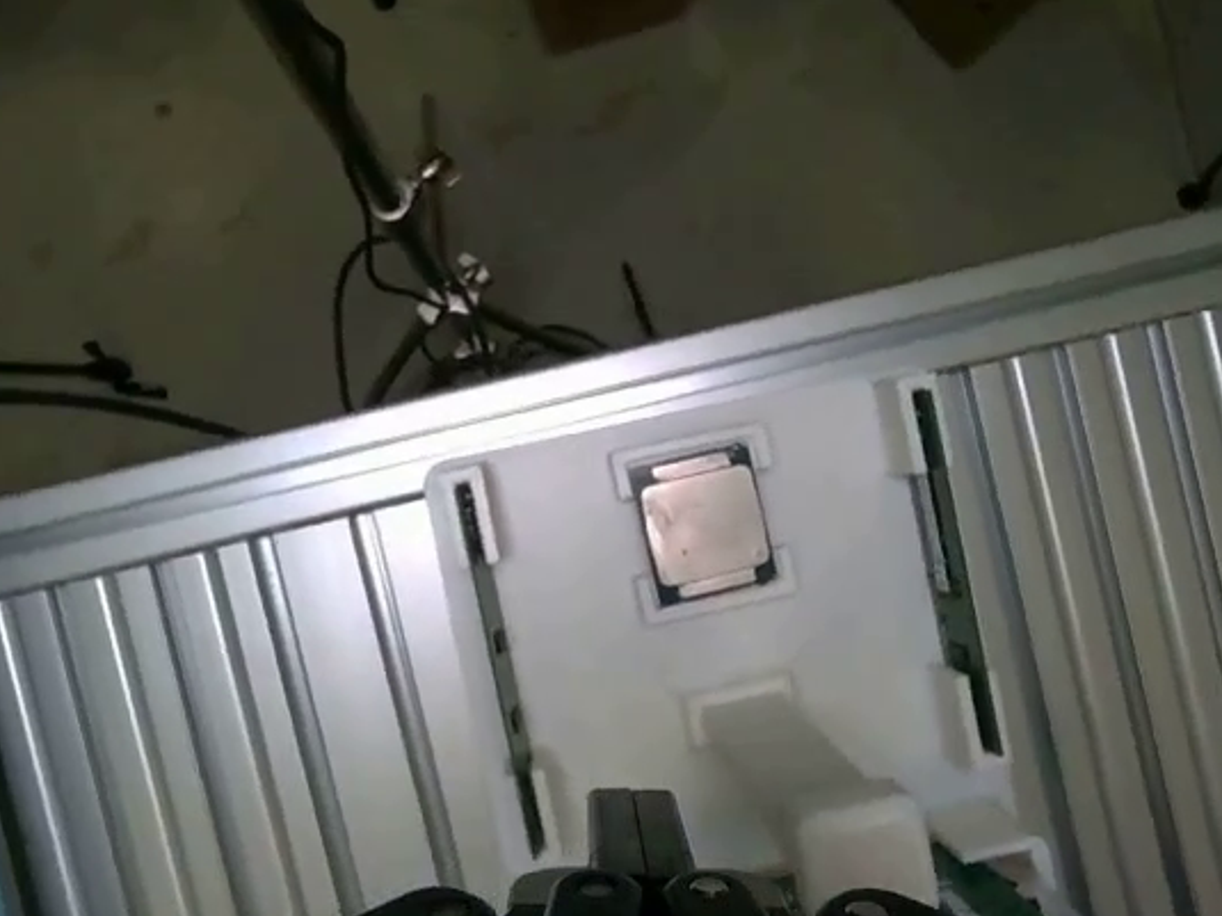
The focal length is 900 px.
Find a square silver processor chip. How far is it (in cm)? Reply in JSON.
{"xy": [709, 540], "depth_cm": 32.7}
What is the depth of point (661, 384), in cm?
35.1
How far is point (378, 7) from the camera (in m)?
1.21
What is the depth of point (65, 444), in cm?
118.5
